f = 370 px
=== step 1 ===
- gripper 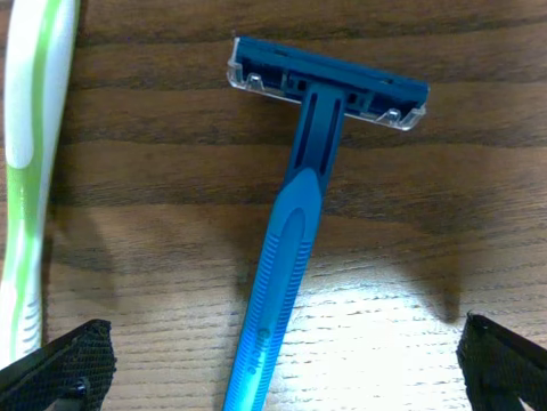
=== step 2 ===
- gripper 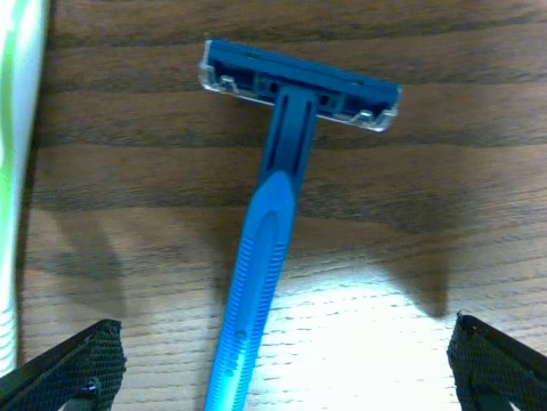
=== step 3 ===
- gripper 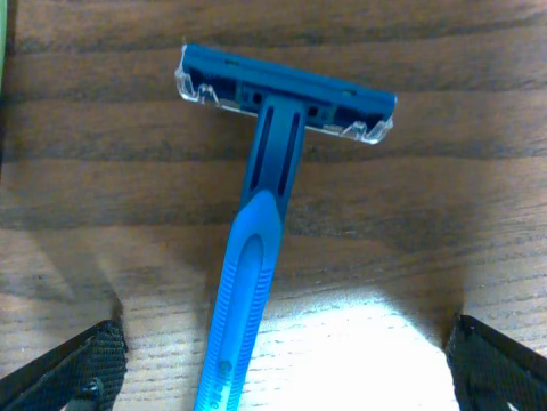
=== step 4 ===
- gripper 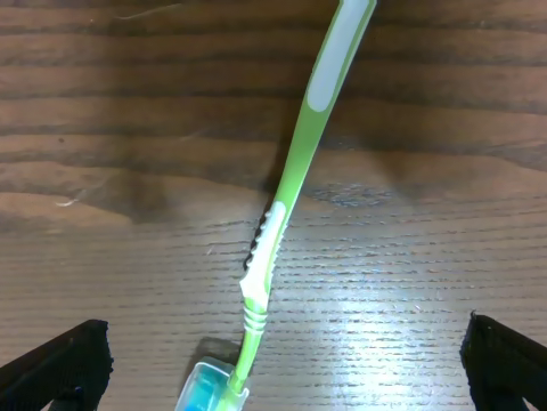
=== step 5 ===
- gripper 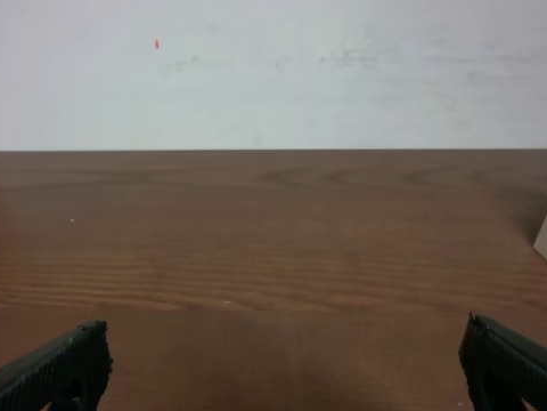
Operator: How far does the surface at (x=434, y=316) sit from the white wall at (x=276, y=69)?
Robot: Roughly 404 mm in a straight line.
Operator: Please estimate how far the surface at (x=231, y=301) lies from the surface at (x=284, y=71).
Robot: Estimated: 364 mm.
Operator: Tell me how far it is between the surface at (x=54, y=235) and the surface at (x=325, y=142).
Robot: The distance is about 407 mm.
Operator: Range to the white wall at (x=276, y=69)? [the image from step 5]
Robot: That's 550 mm.
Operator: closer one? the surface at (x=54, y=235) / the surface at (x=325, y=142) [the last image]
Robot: The nearer one is the surface at (x=54, y=235).
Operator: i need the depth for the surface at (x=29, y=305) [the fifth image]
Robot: Close to 336 mm.
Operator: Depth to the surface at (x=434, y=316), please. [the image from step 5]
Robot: Close to 310 mm.
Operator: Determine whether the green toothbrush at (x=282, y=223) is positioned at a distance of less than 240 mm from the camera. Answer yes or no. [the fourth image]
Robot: yes
